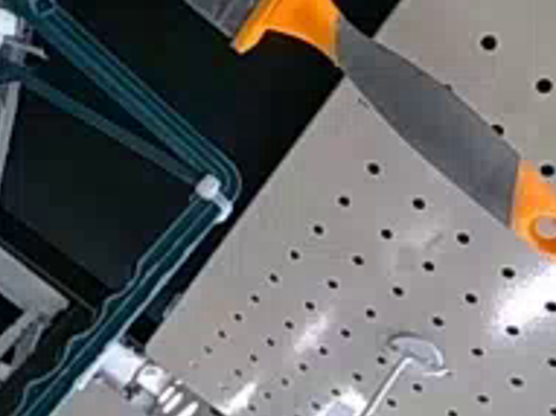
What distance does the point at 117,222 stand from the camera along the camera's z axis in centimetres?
47.6

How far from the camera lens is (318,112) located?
12.47 inches

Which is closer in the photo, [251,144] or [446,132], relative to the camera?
[446,132]

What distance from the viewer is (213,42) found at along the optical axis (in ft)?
1.124

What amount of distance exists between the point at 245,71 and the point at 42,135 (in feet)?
0.622

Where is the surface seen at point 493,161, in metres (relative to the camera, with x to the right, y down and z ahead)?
(0.071, -0.015, 0.209)

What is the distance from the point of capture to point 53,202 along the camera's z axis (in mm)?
499

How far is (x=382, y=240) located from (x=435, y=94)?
147mm

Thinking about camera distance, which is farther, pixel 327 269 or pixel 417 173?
pixel 327 269

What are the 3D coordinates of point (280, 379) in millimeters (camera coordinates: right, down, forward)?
(2, 126, 464)

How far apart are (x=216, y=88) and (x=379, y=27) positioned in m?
0.107

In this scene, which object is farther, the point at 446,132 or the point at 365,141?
the point at 365,141

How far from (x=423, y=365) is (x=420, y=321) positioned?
0.109 feet

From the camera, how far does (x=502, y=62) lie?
262 mm

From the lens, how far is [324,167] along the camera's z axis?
333 millimetres

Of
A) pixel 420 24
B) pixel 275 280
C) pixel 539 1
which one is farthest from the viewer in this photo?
pixel 275 280

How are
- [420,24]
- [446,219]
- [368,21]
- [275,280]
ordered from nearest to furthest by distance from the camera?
[420,24] < [368,21] < [446,219] < [275,280]

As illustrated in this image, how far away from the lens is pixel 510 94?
26.8 centimetres

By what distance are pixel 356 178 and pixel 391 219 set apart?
29 mm

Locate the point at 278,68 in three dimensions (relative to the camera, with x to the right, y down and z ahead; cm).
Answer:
(0.0, -7.4, 33.2)

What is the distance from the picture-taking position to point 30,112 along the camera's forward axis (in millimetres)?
443

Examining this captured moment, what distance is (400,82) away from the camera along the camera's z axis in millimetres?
210
